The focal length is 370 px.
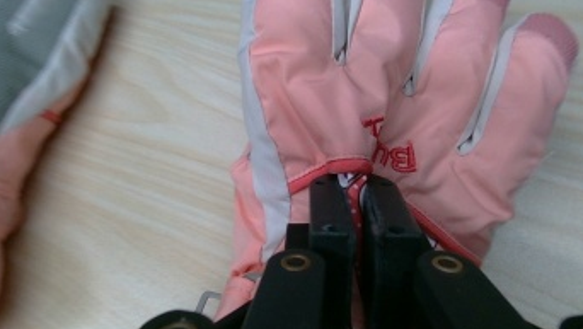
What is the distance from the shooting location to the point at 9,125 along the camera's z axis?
0.166 m

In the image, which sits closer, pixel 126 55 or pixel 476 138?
pixel 476 138

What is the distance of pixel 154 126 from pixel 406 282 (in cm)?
14.7

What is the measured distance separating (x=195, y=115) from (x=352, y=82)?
9.9 centimetres

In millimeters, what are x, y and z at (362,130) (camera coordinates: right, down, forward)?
(20, -9, 102)

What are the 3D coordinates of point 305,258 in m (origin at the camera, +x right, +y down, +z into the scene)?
(0.003, 0.018, 0.070)

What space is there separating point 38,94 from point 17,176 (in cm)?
3.8

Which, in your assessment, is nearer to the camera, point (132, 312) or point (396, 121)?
point (396, 121)

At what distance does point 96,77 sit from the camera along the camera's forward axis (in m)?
0.203

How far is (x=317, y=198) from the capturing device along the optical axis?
89mm

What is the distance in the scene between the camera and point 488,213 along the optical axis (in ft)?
0.330

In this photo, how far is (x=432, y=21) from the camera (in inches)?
4.71

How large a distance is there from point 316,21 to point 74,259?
14.3cm

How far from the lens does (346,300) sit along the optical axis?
0.075 meters

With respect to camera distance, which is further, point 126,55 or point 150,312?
point 126,55

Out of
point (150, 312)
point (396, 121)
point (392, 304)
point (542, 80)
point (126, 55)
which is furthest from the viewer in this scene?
point (126, 55)

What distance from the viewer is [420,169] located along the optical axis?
0.362 ft

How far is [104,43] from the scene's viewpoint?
212mm

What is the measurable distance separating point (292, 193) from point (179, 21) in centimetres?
14.8

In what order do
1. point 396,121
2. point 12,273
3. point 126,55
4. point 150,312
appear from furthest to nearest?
point 126,55 > point 12,273 > point 150,312 > point 396,121

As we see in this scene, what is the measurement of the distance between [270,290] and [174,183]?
117 mm

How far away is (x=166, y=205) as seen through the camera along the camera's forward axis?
0.164 meters

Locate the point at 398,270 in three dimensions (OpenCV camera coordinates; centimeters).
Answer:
(2.1, 2.1, 7.2)
